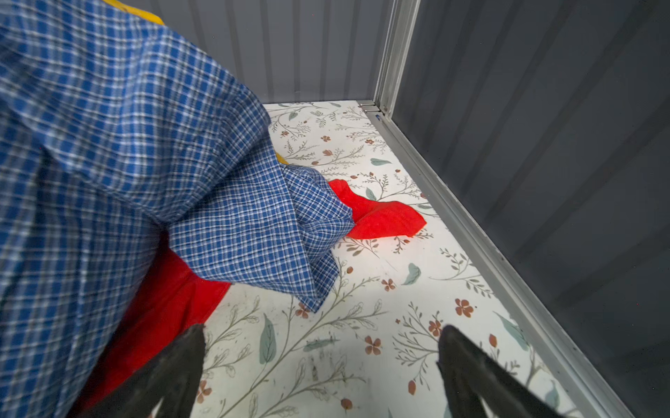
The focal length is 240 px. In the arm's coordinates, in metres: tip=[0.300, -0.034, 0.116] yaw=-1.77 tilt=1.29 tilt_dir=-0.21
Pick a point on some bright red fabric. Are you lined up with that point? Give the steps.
Bright red fabric: pixel (382, 219)
Going straight down, the gripper lands at: (309, 395)
Offset right in the picture ≈ 0.074 m
Offset up in the picture ≈ 0.140 m
Picture right, in the arm's axes = (cos(yaw), sin(yaw)) = (cos(-1.77), sin(-1.77)) = (-0.198, -0.980)
Picture up, in the arm's axes = (-sin(yaw), cos(yaw)) = (0.980, -0.198)
Move = offset right × picture right + offset up × picture up = 0.074 × (-0.198, -0.980) + 0.140 × (0.980, -0.198) = (0.123, -0.100) m
Target = tip + move = (0.300, -0.034) + (0.123, -0.100) = (0.423, -0.134) m
Distance to move = √(0.123² + (-0.100)²) = 0.159 m
Lined up (within 0.02 m)? 0.159 ≥ 0.02, so no
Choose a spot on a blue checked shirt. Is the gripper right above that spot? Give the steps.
Blue checked shirt: pixel (136, 147)
Going straight down, the gripper lands at: (309, 395)
Offset right in the picture ≈ -0.090 m
Offset up in the picture ≈ 0.066 m
Picture right, in the arm's axes = (cos(yaw), sin(yaw)) = (cos(-1.77), sin(-1.77)) = (-0.198, -0.980)
Picture up, in the arm's axes = (-sin(yaw), cos(yaw)) = (0.980, -0.198)
Move = offset right × picture right + offset up × picture up = -0.090 × (-0.198, -0.980) + 0.066 × (0.980, -0.198) = (0.083, 0.075) m
Target = tip + move = (0.300, -0.034) + (0.083, 0.075) = (0.383, 0.041) m
Distance to move = √(0.083² + 0.075²) = 0.112 m
Lined up (within 0.02 m)? 0.112 ≥ 0.02, so no
